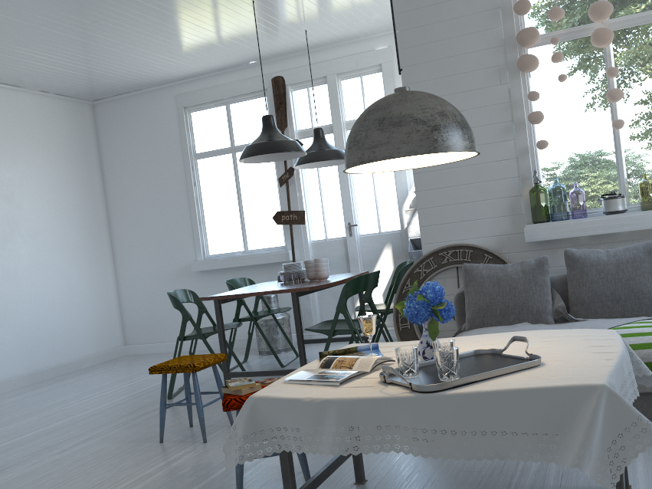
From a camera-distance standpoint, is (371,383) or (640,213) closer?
(371,383)

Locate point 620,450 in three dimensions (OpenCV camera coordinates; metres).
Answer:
(1.01, 0.71, 2.29)

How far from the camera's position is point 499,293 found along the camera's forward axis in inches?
189

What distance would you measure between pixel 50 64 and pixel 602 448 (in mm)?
7504

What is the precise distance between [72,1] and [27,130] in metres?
3.12

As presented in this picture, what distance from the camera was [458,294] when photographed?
5.07 meters

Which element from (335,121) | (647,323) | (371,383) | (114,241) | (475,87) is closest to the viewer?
(371,383)

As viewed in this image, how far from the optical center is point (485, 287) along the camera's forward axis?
486cm

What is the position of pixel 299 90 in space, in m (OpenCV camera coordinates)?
(-0.34, -1.95, 8.68)

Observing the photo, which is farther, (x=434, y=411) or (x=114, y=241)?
(x=114, y=241)

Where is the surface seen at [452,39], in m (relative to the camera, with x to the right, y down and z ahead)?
(1.02, -1.65, 5.48)

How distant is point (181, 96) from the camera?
30.5 ft

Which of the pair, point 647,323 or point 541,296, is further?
point 541,296

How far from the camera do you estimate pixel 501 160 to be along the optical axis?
17.7 ft

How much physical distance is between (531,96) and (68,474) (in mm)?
4193

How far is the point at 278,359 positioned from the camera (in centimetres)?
725

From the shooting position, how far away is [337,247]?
857 centimetres

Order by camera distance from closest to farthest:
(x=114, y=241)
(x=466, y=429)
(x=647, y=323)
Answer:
1. (x=466, y=429)
2. (x=647, y=323)
3. (x=114, y=241)

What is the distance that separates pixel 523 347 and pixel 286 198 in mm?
6005

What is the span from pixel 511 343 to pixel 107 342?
7.63 meters

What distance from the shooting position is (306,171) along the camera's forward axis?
8697 mm

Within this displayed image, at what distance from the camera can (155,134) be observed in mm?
9503

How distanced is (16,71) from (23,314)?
287 cm
